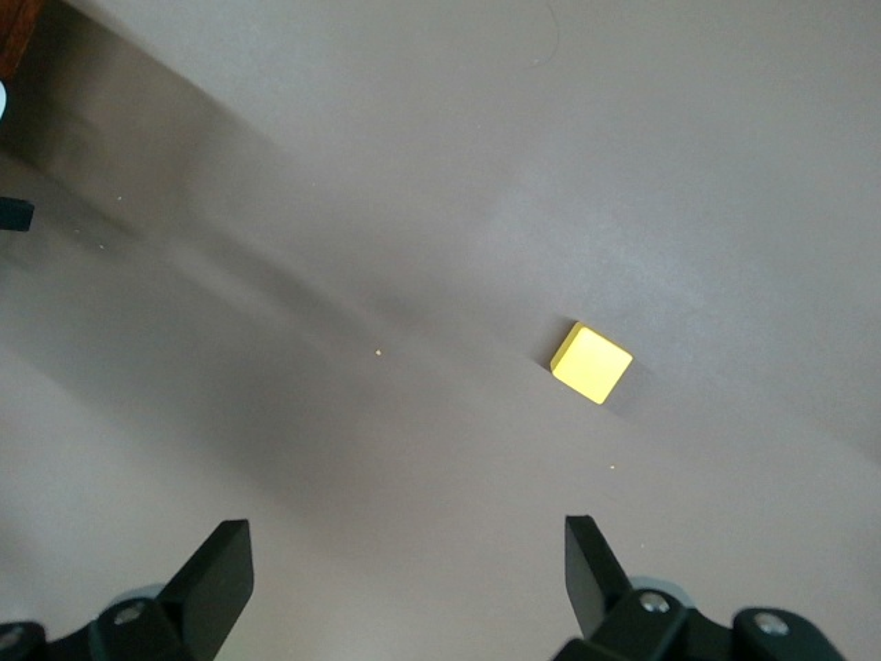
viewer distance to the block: 44.3 centimeters
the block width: 5.3 centimeters
